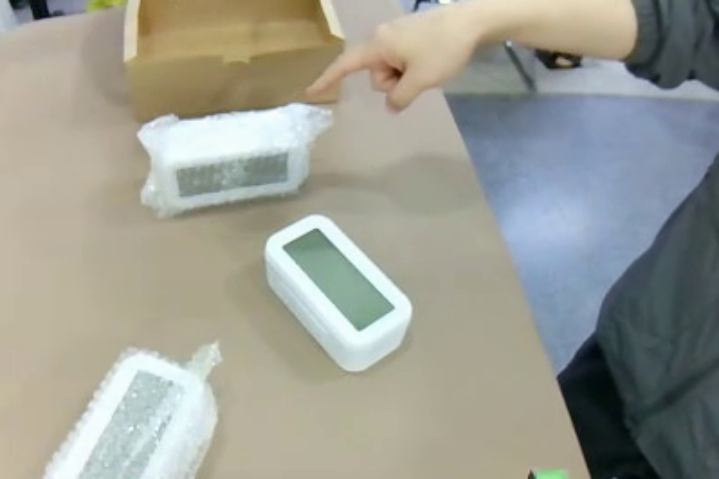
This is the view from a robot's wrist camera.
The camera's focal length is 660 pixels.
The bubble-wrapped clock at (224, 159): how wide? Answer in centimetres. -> 8.9 centimetres
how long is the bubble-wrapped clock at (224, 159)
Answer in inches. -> 6.0 inches
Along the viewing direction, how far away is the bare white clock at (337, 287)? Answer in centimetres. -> 54.8 centimetres
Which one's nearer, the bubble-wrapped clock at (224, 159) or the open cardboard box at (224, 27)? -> the bubble-wrapped clock
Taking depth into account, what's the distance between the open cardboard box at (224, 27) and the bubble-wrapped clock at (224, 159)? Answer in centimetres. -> 33.5 centimetres
